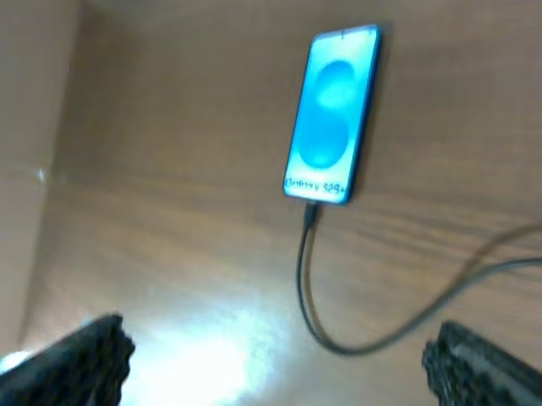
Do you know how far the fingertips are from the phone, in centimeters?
27.1 centimeters

